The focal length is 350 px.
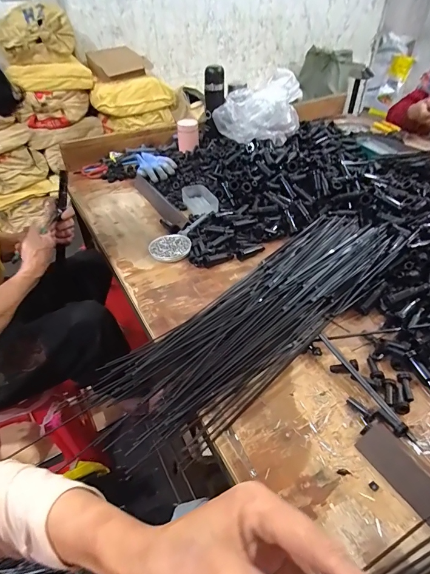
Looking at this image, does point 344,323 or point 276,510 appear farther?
point 344,323

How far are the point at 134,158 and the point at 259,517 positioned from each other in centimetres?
107.3

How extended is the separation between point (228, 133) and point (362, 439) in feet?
2.85

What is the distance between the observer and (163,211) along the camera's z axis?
2.775 ft

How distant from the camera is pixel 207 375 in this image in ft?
1.56

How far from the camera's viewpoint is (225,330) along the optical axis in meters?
0.53

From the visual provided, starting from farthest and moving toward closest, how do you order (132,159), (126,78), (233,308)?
(126,78) → (132,159) → (233,308)

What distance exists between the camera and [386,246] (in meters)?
0.63

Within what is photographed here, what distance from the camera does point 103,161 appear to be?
1081 millimetres

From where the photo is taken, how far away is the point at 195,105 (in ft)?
6.46

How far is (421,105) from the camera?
3.644 feet

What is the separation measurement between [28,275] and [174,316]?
30.1 centimetres

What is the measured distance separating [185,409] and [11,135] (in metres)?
2.01

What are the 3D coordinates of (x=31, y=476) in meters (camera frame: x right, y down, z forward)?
(-0.166, 0.171, 0.299)

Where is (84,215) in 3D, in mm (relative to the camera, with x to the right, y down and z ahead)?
(-337, -184, 892)

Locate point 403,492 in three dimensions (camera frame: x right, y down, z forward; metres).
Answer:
(0.202, 0.222, 0.367)

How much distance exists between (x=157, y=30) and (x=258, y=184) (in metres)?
1.97

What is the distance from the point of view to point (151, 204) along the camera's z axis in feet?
2.91

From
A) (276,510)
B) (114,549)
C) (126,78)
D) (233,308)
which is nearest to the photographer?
(276,510)

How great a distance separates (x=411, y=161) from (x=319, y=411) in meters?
0.74

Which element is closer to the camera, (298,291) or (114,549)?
(114,549)

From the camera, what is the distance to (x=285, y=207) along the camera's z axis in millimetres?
795

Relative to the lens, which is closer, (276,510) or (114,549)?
(276,510)
